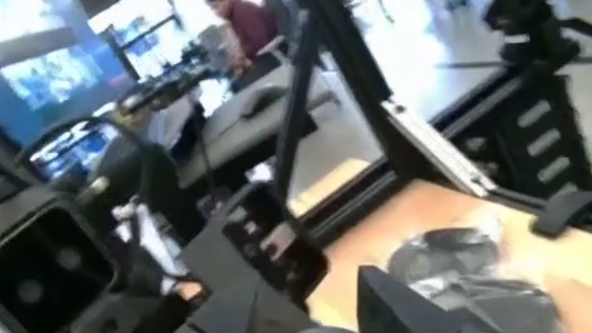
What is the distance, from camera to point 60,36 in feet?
3.876

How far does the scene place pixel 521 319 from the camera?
320 mm

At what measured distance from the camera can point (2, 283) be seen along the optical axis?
156mm

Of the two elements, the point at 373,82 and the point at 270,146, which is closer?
the point at 373,82

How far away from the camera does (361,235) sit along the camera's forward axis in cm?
52.8

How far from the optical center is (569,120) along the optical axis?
2.025ft

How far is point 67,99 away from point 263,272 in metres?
1.045

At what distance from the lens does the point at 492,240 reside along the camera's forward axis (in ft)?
1.306

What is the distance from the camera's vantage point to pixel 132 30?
397.9 centimetres

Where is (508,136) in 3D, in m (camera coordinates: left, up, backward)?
(-0.264, 0.036, -0.599)

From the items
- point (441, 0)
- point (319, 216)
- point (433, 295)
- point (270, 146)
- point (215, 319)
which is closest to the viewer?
point (215, 319)

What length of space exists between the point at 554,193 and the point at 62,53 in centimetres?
111.1

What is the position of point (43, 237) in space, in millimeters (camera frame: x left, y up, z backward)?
(95, -27, -166)

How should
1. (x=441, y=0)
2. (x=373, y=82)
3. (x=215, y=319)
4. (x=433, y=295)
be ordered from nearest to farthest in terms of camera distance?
(x=215, y=319)
(x=433, y=295)
(x=373, y=82)
(x=441, y=0)

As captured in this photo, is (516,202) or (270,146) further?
(270,146)

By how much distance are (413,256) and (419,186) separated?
0.479 feet

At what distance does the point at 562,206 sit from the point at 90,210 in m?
0.368

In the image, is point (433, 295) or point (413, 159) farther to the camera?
point (413, 159)

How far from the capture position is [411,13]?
417.0 cm

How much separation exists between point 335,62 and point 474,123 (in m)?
0.200

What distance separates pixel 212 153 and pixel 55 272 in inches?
31.23

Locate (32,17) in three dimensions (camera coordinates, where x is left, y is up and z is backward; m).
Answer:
(0.635, 0.357, -1.099)

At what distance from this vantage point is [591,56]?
2.343 metres
